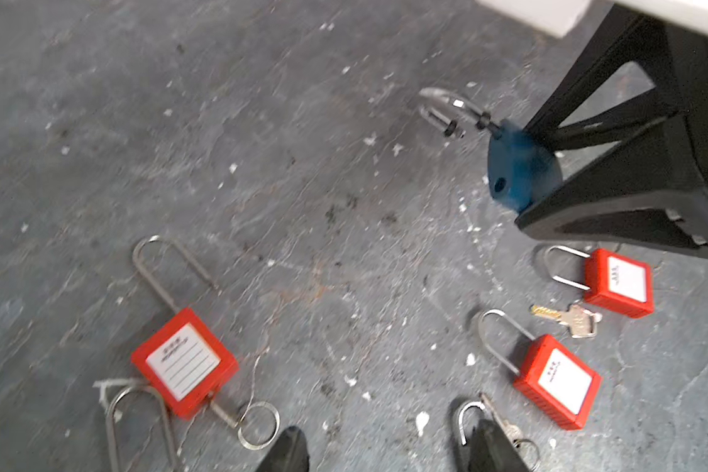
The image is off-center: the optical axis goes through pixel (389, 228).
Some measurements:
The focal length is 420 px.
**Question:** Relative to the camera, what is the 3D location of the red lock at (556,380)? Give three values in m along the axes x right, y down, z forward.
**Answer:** (0.110, 0.103, 0.279)

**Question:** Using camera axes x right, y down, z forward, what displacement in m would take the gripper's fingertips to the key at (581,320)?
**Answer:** (0.148, 0.025, 0.229)

